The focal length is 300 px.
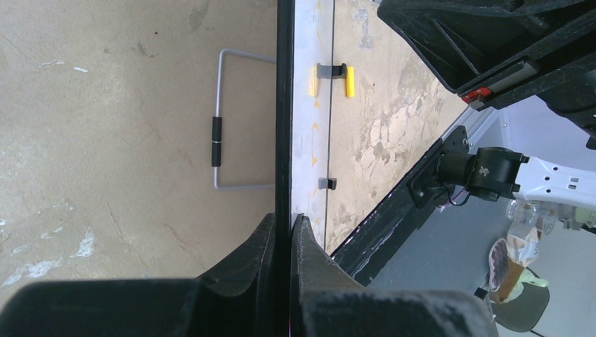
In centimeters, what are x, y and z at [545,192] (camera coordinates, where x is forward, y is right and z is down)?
(44.3, 36.1, 3.2)

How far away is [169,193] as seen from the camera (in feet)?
1.039

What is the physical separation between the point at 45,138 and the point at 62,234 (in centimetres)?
8.7

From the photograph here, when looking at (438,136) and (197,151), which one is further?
(438,136)

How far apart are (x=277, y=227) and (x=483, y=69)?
6.79 inches

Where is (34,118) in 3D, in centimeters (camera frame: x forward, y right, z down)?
(24.3, -21.9, -4.3)

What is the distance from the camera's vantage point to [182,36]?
29.5 cm

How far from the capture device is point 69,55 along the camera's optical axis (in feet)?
0.815

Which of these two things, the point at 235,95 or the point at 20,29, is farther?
the point at 235,95

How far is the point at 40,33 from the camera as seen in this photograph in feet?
0.775

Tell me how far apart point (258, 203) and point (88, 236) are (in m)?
0.179

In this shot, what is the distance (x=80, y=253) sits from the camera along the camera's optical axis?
0.917 feet

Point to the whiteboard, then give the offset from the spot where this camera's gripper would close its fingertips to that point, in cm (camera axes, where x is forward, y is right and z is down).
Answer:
(284, 105), offset (-4.3, 0.2, -4.7)

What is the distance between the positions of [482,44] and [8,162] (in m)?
0.360

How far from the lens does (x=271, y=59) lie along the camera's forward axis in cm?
35.6

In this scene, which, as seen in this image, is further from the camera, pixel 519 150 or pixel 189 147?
pixel 519 150

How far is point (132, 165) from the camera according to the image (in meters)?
0.291

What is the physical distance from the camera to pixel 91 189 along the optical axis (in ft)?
0.904
